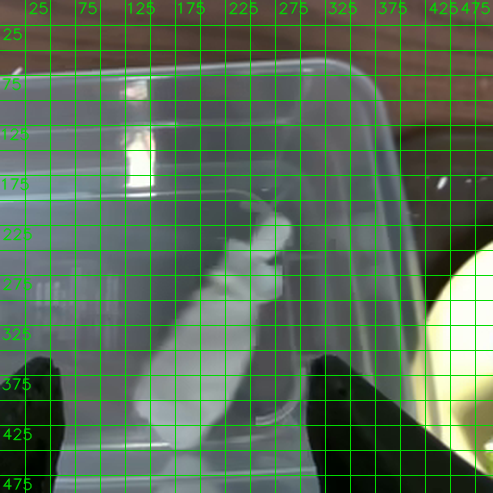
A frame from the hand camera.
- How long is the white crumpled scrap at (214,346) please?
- Best guess, 10.9 centimeters.
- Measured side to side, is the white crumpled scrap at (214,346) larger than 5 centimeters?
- No.
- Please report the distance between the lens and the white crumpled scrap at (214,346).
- It's roughly 24.1 centimeters from the lens.
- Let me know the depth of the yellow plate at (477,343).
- It's roughly 23.4 centimeters from the lens.
